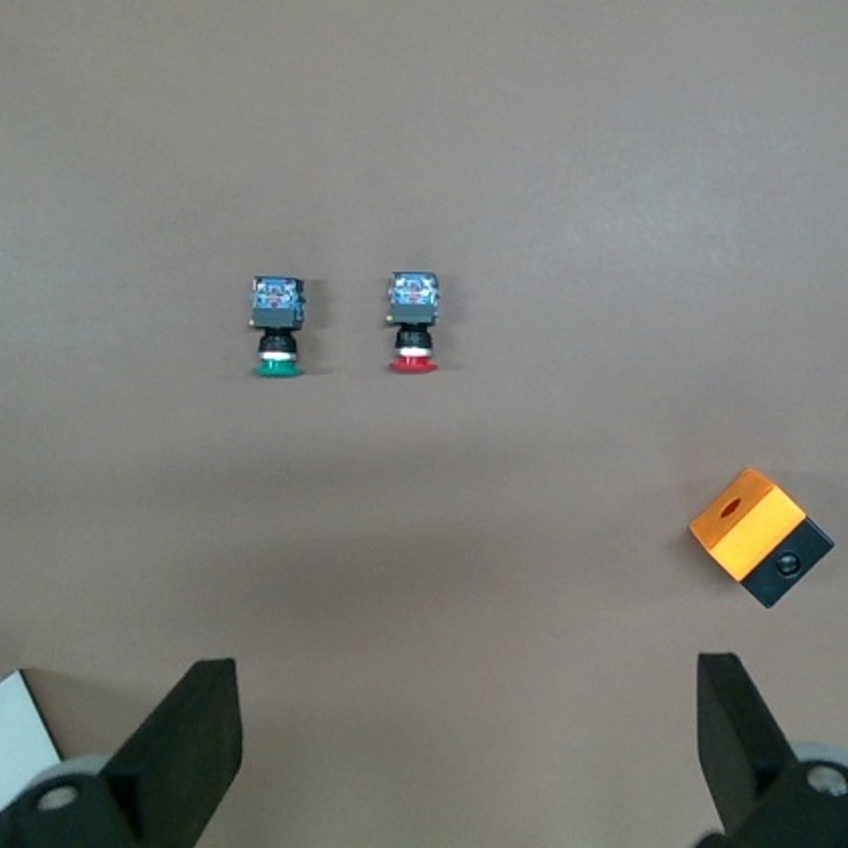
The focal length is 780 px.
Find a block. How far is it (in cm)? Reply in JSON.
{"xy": [754, 532], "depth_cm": 58.2}
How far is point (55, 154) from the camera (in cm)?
63.5
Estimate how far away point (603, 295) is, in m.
0.643
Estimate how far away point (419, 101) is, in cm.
62.9
